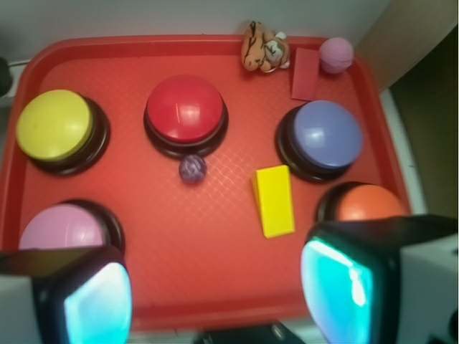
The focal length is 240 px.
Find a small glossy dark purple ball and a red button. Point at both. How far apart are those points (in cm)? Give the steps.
Small glossy dark purple ball: pixel (193, 168), depth: about 21.3 cm
Red button: pixel (185, 104), depth: about 21.4 cm
Difference in the image plane: about 5.8 cm
Depth difference = 21.4 - 21.3 = 0.1 cm
Distance = sqrt(difference in the image plane^2 + depth difference^2) = sqrt(5.8^2 + 0.1^2) = 5.8 cm
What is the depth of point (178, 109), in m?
0.212
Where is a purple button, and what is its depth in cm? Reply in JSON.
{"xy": [327, 132], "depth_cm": 21.8}
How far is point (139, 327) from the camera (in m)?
0.187
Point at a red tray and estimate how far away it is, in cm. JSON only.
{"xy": [206, 270], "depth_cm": 21.4}
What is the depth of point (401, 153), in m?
0.268
